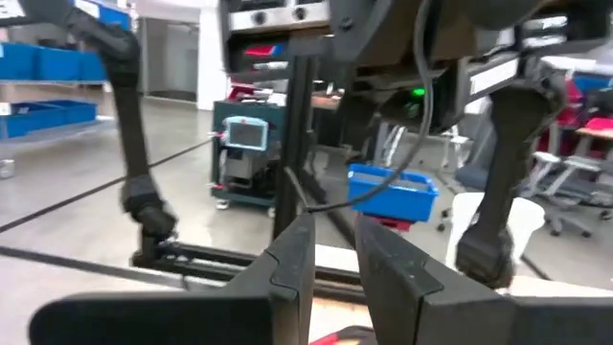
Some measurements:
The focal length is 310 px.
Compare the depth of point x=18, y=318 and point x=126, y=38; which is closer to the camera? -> point x=126, y=38
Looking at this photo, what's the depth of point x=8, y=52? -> I'd estimate 2.51 meters.
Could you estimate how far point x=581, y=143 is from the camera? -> Roughly 3.36 meters.
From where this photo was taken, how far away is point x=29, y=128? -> I'd estimate 3.02 meters.
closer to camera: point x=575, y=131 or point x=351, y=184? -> Point x=351, y=184, it seems.
